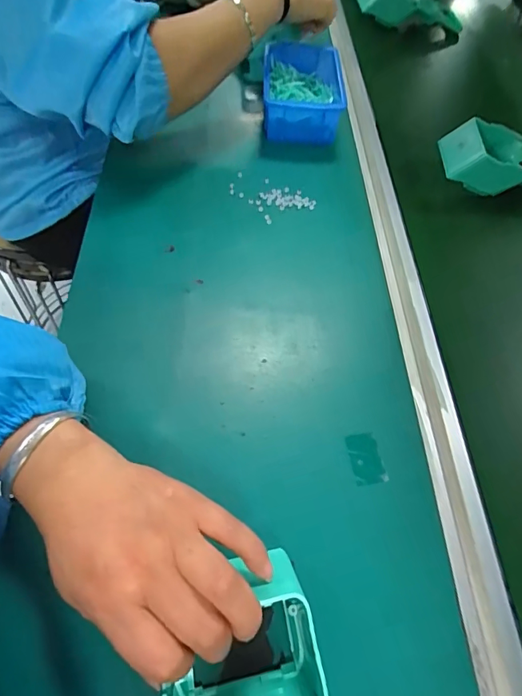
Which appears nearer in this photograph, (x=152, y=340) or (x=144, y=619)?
(x=144, y=619)

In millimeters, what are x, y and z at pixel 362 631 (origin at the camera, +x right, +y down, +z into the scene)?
(68, 189, 295)

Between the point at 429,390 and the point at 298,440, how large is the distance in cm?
12.8

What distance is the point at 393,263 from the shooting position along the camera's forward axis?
0.451m

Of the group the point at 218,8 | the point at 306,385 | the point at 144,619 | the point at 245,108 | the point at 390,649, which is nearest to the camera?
the point at 144,619

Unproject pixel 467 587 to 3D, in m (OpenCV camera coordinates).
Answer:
(0.140, 0.162, 0.298)

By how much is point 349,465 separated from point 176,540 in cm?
15.5

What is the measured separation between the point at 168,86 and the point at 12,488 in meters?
0.385

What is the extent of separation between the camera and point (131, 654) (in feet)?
0.670

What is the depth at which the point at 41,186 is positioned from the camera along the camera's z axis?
2.030 feet

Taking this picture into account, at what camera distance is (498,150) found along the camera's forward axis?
547 mm

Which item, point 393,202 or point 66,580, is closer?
point 66,580

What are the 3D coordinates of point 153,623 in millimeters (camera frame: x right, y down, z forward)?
(-51, 130, 209)

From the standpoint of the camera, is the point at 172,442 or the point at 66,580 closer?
the point at 66,580

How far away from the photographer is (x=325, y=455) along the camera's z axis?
1.106 feet

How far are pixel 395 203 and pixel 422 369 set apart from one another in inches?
8.72

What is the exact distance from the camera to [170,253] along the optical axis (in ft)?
1.420

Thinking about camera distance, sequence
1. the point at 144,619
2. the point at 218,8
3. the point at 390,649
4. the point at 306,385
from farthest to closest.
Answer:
the point at 218,8 > the point at 306,385 > the point at 390,649 > the point at 144,619

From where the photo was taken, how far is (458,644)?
11.09 inches

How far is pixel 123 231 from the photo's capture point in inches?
16.99

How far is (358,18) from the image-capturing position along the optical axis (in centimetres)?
78.6

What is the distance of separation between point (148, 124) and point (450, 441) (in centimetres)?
42.4

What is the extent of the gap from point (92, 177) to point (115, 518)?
55.5 cm
